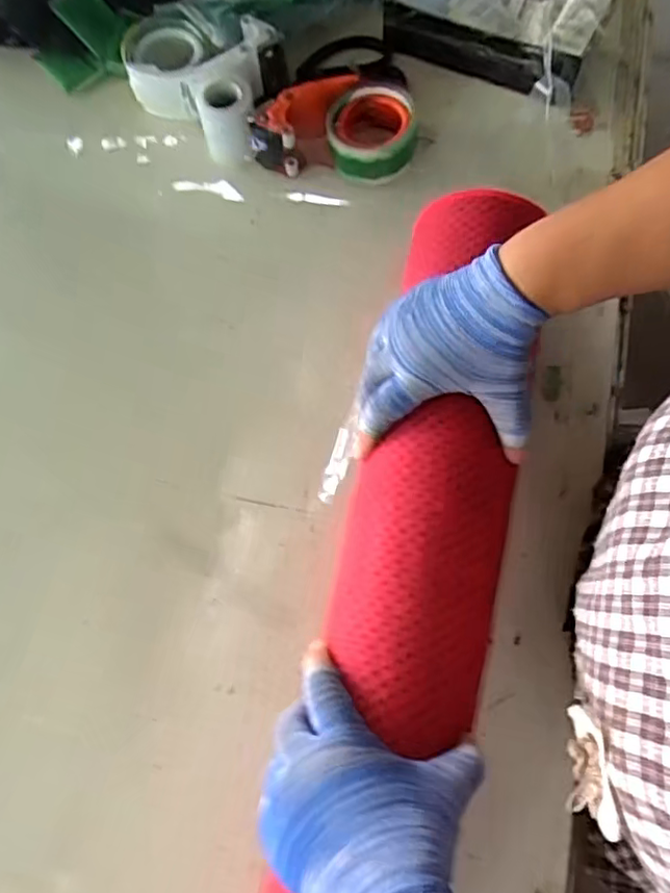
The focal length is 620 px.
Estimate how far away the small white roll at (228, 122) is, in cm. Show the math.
Edge pixels: (220, 78), (235, 167)
True span ≈ 8.8 cm
Span in the image = √((235 − 220)² + (167 − 78)²) = 90 px
Distance = focal length × true span / span in the image = 620 × 8.8 / 90 = 60.6 cm
